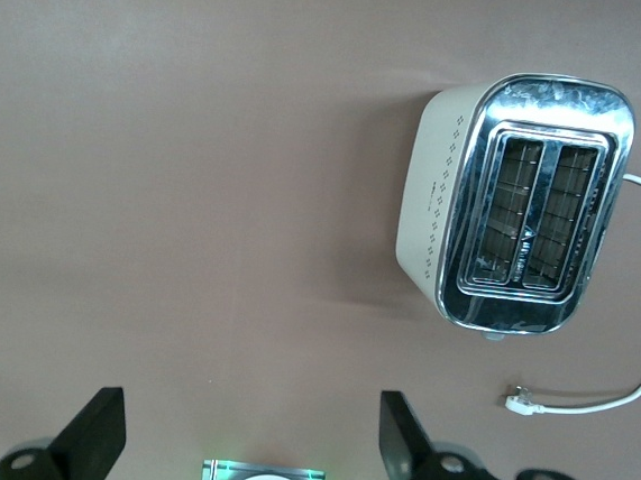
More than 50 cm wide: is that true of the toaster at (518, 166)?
no

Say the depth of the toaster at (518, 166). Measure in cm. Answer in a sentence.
In camera coordinates, the toaster at (518, 166) has a depth of 42.6 cm.

